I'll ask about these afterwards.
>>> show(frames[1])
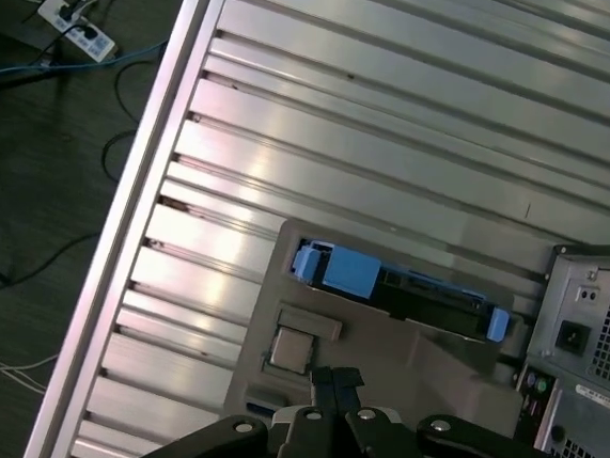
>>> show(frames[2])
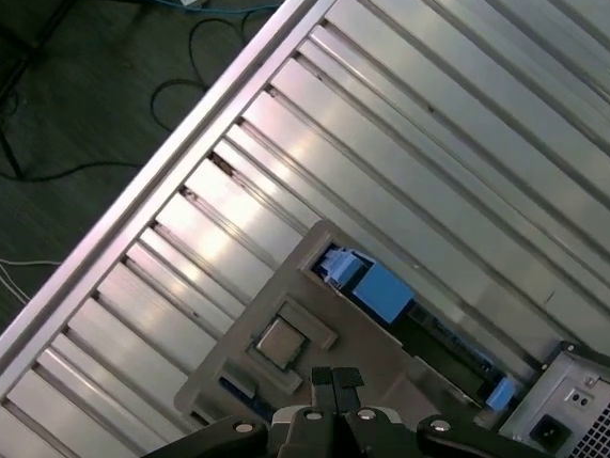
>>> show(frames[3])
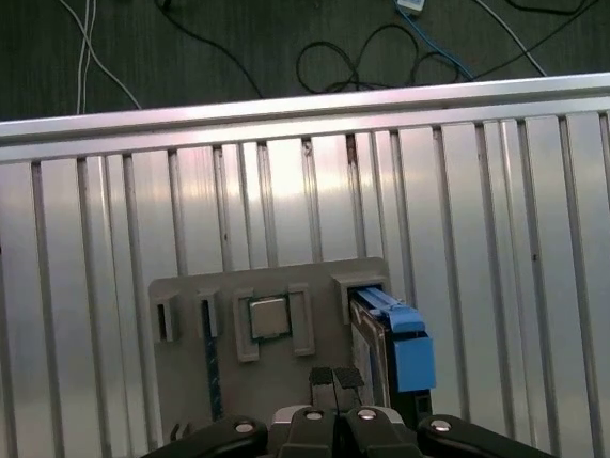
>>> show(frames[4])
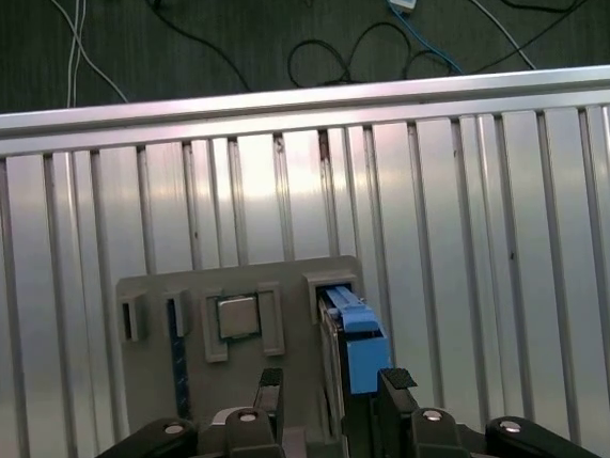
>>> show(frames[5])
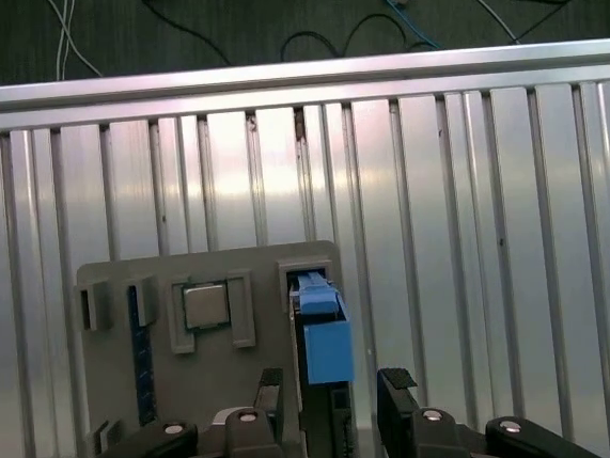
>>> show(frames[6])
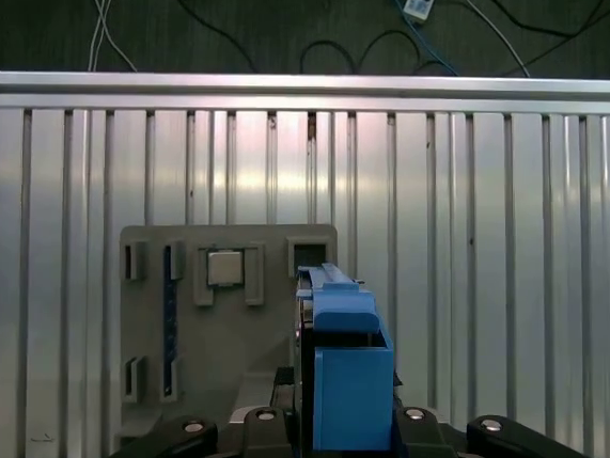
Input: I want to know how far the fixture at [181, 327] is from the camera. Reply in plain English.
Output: That's 40.4 cm.
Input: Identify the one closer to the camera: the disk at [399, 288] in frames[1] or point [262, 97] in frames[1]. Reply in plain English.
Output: The disk at [399, 288] in frames[1] is closest.
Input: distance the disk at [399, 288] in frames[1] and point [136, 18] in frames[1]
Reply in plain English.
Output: Somewhere around 130.1 cm.
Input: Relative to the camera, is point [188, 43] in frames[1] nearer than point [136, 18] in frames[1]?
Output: yes
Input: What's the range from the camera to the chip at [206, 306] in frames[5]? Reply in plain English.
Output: The camera is 32.7 cm from the chip at [206, 306] in frames[5].
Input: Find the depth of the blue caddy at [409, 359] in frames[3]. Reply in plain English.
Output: Approximately 21.9 cm.
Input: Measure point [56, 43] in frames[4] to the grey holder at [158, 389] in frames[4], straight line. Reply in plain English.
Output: Best guess: 122.1 cm.
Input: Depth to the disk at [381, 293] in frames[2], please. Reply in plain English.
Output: I'd say 22.0 cm.
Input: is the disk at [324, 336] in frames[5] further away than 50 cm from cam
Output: no
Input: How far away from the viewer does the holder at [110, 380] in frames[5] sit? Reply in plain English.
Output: The holder at [110, 380] in frames[5] sits about 33.2 cm away.
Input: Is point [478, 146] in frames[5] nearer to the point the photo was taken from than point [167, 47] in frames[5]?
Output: yes
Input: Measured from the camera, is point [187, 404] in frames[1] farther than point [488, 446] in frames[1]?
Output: yes
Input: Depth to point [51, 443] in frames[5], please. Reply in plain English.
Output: Approximately 33.8 cm.
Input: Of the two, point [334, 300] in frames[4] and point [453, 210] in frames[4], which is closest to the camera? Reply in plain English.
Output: Pretty sure it's point [334, 300] in frames[4].
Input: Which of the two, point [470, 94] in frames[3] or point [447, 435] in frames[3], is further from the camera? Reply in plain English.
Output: That's point [470, 94] in frames[3].
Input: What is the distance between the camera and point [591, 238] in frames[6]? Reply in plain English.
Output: Roughly 43.0 cm from the viewpoint.
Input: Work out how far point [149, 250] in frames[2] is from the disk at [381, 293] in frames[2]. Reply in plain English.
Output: Best guess: 23.7 cm.
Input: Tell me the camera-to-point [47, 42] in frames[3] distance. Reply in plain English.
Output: It's 119.9 cm away.
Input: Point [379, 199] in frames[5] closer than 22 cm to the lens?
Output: no
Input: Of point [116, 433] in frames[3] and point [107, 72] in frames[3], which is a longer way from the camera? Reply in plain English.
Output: Point [107, 72] in frames[3] is more distant.
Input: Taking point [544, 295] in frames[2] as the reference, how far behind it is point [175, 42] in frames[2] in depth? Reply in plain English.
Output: 82.4 cm, approximately.
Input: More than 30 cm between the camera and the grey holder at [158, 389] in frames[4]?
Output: yes
